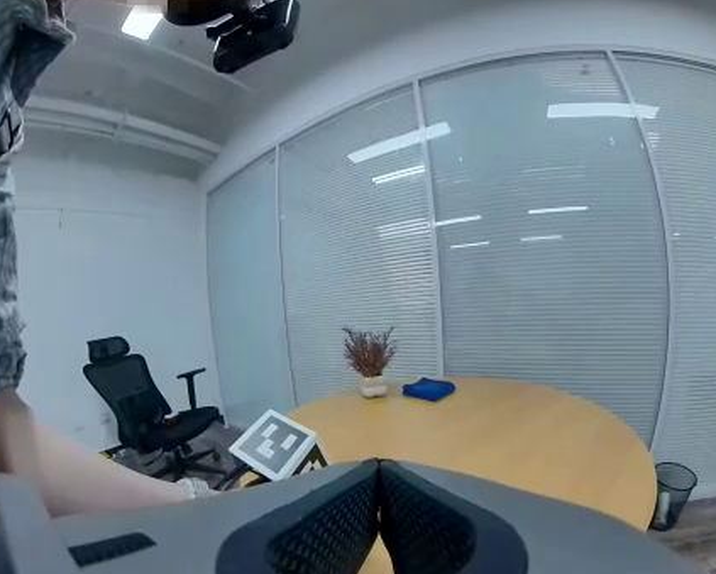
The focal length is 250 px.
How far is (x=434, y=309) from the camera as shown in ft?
3.929

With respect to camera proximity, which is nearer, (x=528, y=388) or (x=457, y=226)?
(x=528, y=388)

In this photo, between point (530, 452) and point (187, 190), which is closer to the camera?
point (530, 452)

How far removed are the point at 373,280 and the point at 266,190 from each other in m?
1.141

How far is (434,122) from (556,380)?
138.6 cm

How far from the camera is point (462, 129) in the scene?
3.774 ft

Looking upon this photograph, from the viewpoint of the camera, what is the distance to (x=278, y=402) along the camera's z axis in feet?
5.893

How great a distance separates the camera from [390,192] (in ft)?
4.422

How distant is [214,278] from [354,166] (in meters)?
1.639

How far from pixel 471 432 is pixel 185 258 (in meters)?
2.694

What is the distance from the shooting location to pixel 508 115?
1.032 meters

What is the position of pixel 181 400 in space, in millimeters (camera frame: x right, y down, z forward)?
(-1701, 992, 2033)

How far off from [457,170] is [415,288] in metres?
0.615

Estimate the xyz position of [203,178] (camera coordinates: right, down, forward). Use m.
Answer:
(-1.562, -1.146, 2.428)

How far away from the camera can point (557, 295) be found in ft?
2.963

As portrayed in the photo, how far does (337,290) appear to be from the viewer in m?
1.504

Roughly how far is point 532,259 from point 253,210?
189.9cm

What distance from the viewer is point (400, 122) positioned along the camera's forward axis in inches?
52.41

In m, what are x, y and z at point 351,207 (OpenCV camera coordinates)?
(-0.041, -0.455, 1.473)

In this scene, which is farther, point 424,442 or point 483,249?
point 483,249

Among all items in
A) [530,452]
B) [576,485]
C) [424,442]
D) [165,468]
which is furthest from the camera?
[165,468]

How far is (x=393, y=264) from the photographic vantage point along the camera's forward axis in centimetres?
132.2

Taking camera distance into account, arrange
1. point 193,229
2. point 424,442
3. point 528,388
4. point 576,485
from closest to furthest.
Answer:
point 576,485 < point 424,442 < point 528,388 < point 193,229
